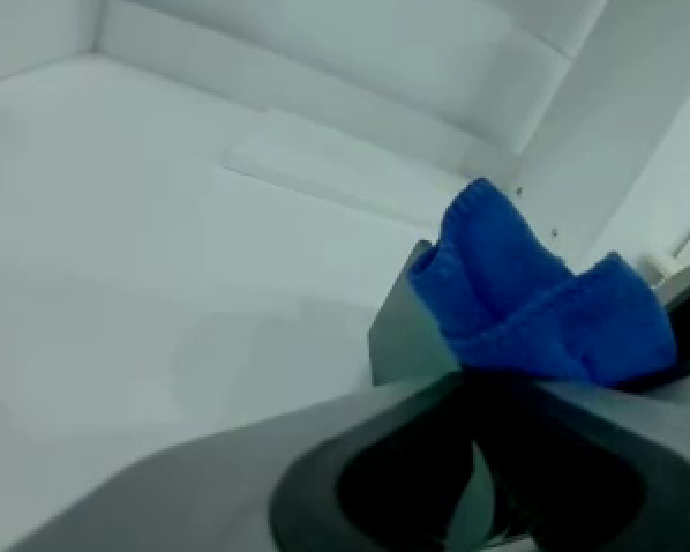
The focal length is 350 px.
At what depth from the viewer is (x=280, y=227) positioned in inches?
11.64

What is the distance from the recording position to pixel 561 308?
0.079m

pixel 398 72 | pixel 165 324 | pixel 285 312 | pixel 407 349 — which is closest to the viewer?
pixel 407 349

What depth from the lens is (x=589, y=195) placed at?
35.7cm

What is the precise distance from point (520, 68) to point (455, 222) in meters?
0.515

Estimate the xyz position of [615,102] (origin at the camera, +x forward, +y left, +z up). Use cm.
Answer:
(31.7, -33.9, 21.9)

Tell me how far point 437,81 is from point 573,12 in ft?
0.849

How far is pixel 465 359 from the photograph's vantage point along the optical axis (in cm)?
10.0

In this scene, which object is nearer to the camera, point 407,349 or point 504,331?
point 504,331

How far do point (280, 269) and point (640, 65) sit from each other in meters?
0.477

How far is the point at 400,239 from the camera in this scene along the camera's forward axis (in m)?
0.340

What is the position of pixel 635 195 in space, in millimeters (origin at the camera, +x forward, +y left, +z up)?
(300, -332, 83)

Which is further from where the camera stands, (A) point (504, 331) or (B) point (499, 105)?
(B) point (499, 105)

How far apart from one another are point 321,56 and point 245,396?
44.5 centimetres

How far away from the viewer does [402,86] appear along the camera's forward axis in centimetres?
46.5

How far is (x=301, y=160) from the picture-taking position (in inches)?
14.94

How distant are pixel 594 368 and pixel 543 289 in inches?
1.09

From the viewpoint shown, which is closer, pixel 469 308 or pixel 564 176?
pixel 469 308

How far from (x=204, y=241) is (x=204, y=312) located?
63 mm

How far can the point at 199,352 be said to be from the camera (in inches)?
7.76

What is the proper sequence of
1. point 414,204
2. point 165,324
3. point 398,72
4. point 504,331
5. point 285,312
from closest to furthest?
point 504,331 → point 165,324 → point 285,312 → point 414,204 → point 398,72

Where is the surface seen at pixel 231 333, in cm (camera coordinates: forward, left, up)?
(21.2, 6.5, -3.3)

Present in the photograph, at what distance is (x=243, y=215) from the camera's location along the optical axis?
0.955 ft
